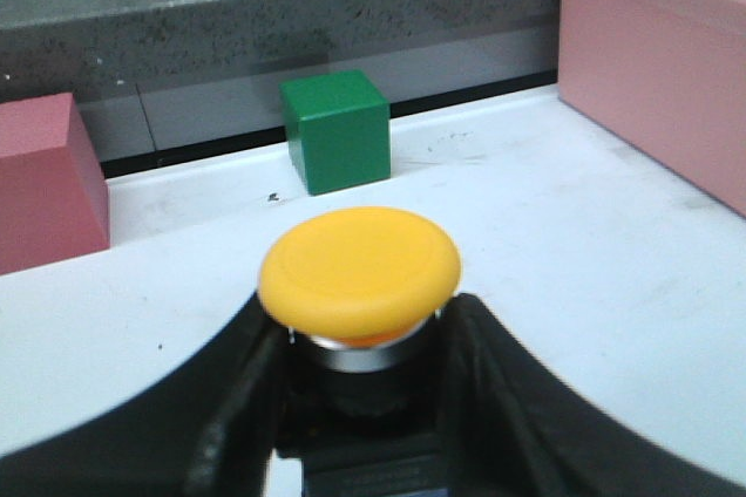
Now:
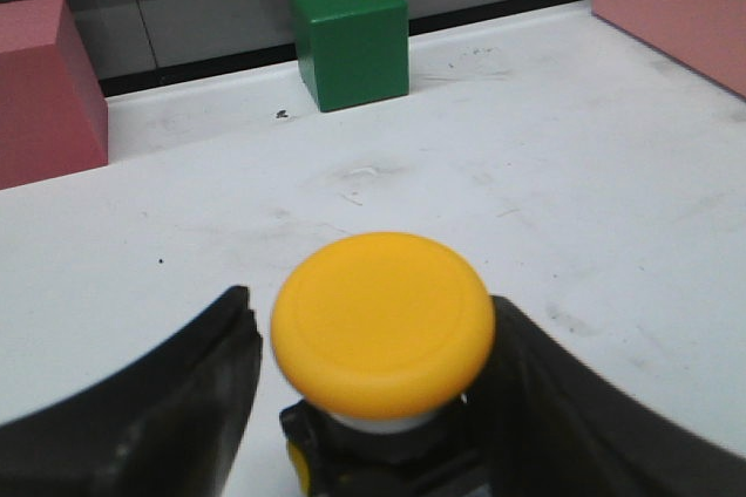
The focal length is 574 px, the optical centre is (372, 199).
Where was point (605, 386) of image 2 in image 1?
on the gripper
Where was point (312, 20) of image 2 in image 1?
[302, 117]
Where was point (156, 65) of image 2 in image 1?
[155, 148]
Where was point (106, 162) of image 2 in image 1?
[107, 246]
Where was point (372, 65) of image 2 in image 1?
[357, 153]
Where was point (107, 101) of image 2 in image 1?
[107, 183]
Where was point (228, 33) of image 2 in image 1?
[223, 119]
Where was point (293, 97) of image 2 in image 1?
[284, 180]
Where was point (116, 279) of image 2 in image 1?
[118, 367]
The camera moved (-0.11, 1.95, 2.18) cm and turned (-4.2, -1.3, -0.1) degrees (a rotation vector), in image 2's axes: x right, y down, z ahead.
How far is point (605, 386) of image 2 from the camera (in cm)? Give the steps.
Same point in image 1: it moves with the camera, so can't triangulate
Depth ≈ 8.2 cm
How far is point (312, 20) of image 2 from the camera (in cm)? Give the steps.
Same point in image 1: (302, 117)
Lens distortion: small
Corrected for the turn = (302, 117) rotated by (4.2, 1.3, 0.1) degrees = (315, 74)
Parallax in y = 74 - 20 = 54 px
Pixels from centre = 74 - 199 = -125 px
Depth = (focal length * move down - pixels from centre * move ahead) / parallax = (574 * 1.95 - (-125) * 2.18) / 54 = (1119.3 - (-272.5)) / 54 = 1391.8 / 54 = 25.8 cm
